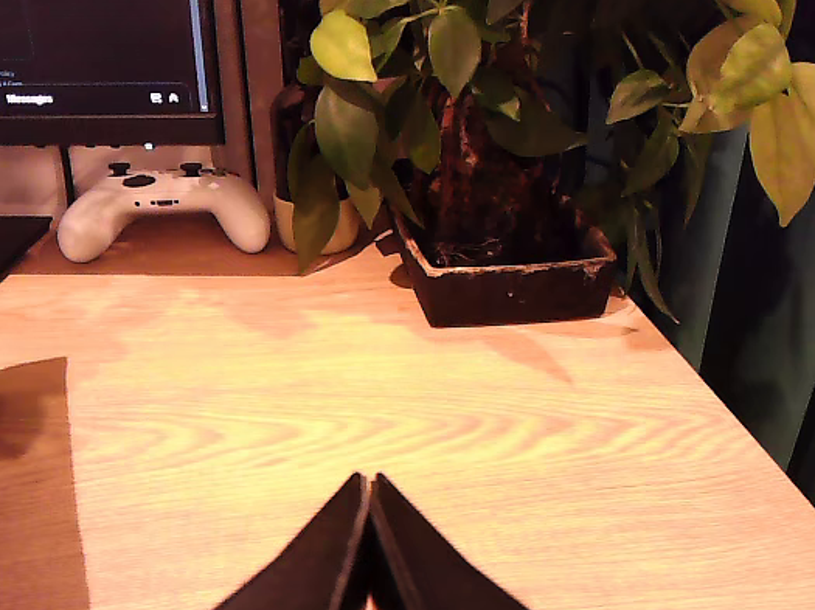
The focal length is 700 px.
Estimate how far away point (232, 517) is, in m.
0.312
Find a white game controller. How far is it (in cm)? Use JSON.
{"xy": [128, 194], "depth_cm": 54.4}
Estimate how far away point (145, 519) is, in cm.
31.2
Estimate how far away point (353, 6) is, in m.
0.389
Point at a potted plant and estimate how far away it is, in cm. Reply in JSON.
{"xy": [443, 70], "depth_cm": 36.1}
